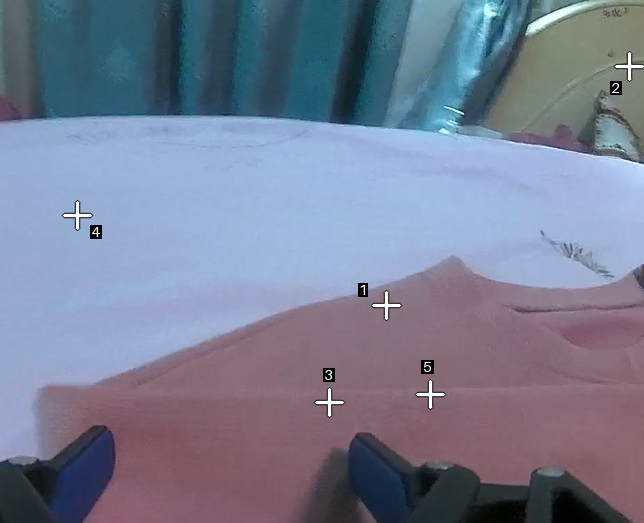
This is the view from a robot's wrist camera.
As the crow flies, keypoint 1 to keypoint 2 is 171.3 centimetres.
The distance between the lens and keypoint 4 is 24.4 centimetres.
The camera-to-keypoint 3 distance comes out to 17.2 centimetres.
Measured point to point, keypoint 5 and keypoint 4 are 19.3 centimetres apart.
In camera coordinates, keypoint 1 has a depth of 23.2 centimetres.
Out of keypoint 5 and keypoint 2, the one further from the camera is keypoint 2.
